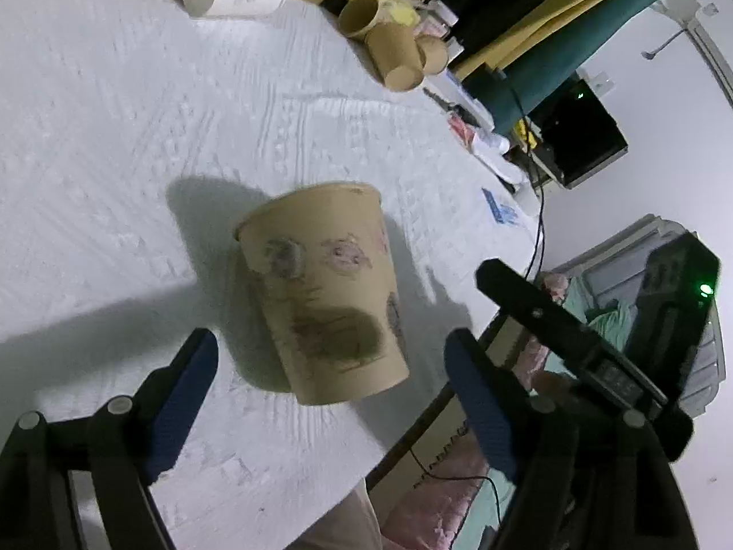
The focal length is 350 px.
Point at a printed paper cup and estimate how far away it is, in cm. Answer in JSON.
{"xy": [328, 299], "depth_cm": 13.3}
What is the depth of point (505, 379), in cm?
8.2
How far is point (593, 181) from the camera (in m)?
1.59
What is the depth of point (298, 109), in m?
0.28
